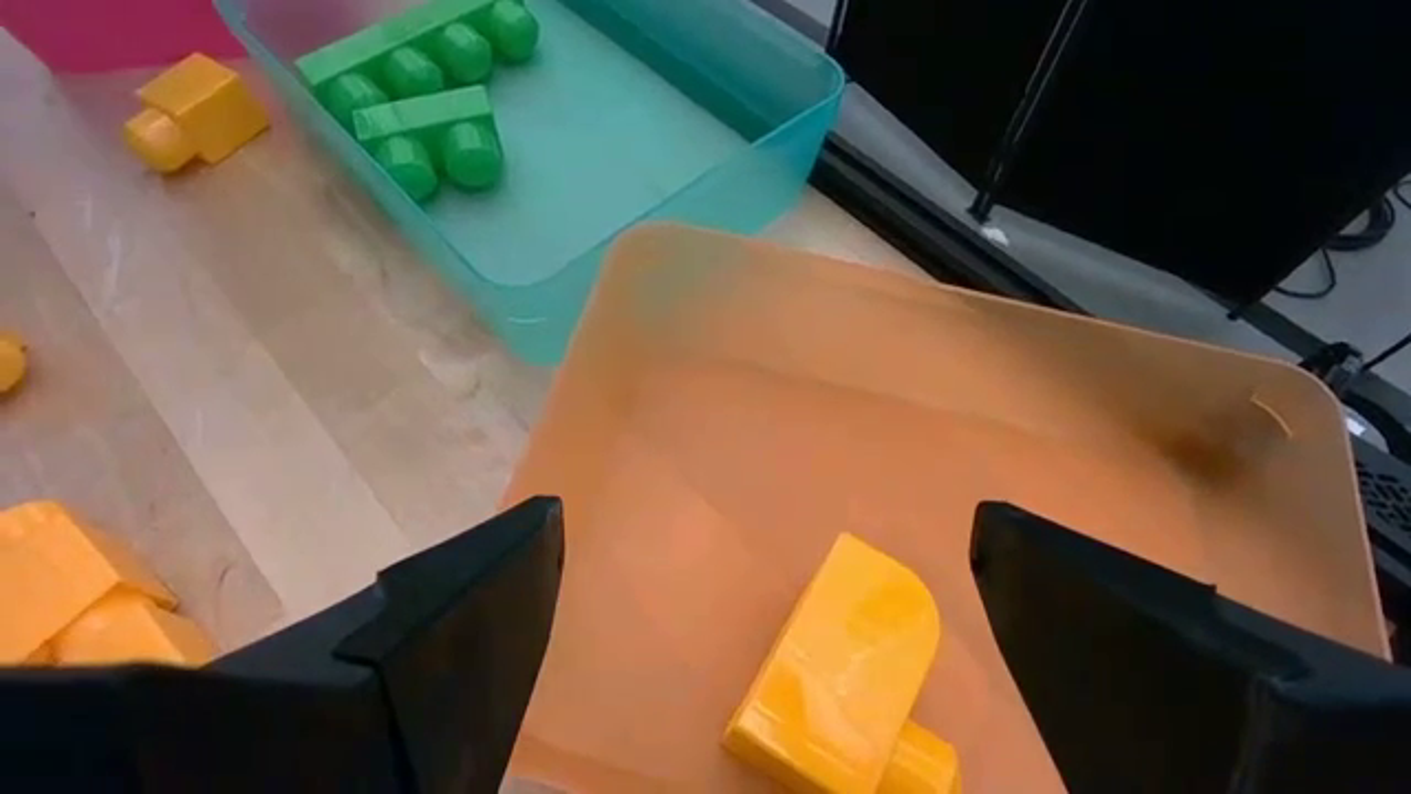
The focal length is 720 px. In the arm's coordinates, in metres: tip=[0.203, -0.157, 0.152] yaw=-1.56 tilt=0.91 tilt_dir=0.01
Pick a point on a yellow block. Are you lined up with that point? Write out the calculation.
Yellow block: at (849, 660)
Spot straight below the gripper: (742, 698)
Gap right in the picture ≈ 0.026 m
Gap up in the picture ≈ -0.002 m
Picture right, in the arm's axes = (cos(yaw), sin(yaw)) = (cos(-1.56), sin(-1.56)) = (0.011, -1.000)
Picture up, in the arm's axes = (-sin(yaw), cos(yaw)) = (1.000, 0.011)
Move = gap right * picture right + gap up * picture up = 0.026 * (0.011, -1.000) + (-0.002) * (1.000, 0.011) = (-0.002, -0.026) m
Target = tip + move = (0.203, -0.157) + (-0.002, -0.026) = (0.201, -0.183) m
Distance to move = sqrt((-0.002)^2 + (-0.026)^2) = 0.026 m
Lined up (within 0.02 m)? 0.026 >= 0.02, so no
